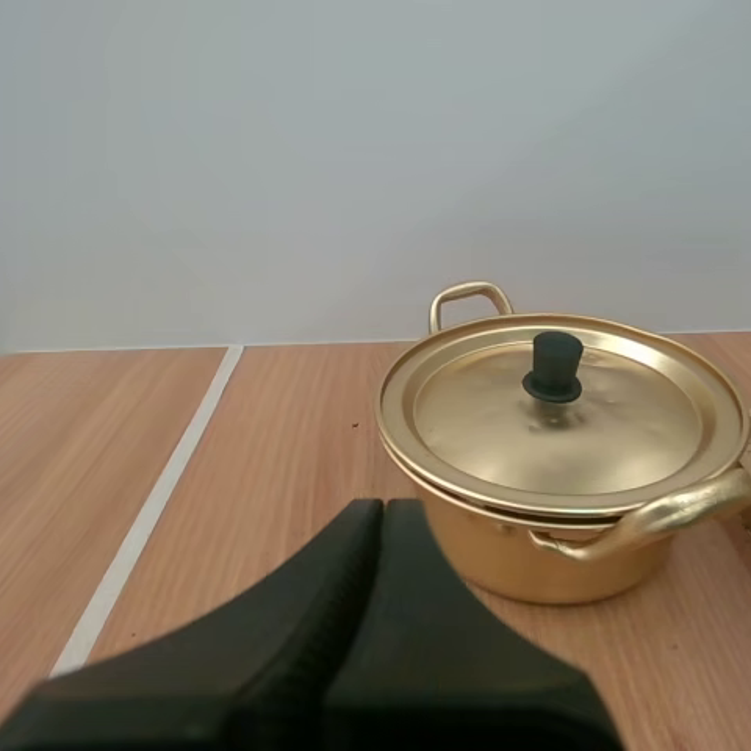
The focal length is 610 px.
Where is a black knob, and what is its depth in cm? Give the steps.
Pixel: (553, 363)
Opposite edges: (551, 402), (554, 330)
Apparent size = √((554 − 551)² + (402 − 330)²) = 72 px
True size ≈ 3.3 cm
Distance = focal length × true size / apparent size = 610 × 3.3 / 72 = 28.0 cm
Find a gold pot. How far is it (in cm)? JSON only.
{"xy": [560, 468], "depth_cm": 24.6}
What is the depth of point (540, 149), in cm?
43.0
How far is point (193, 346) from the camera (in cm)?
49.9
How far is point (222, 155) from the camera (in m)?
0.424
